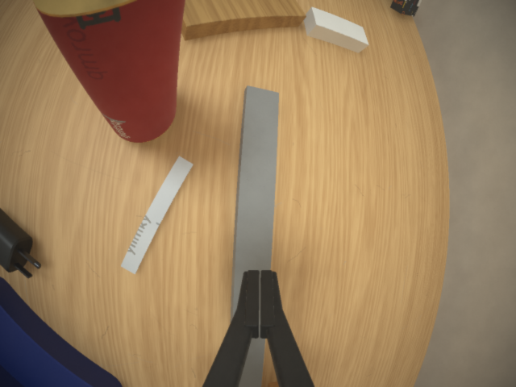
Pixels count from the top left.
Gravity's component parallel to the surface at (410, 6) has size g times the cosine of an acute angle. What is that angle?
27°

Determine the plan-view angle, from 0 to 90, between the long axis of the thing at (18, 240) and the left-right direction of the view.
29°

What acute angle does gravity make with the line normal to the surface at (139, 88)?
90°

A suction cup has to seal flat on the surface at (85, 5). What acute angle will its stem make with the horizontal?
45°

